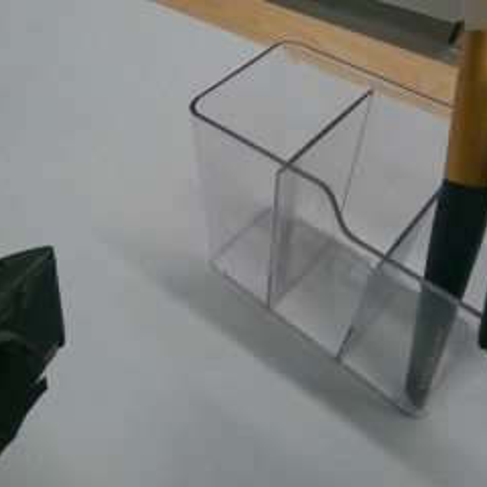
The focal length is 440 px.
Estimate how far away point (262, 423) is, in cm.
18.9
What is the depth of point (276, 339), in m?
0.21
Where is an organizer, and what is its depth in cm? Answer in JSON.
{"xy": [323, 138], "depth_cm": 15.7}
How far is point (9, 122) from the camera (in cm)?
31.7
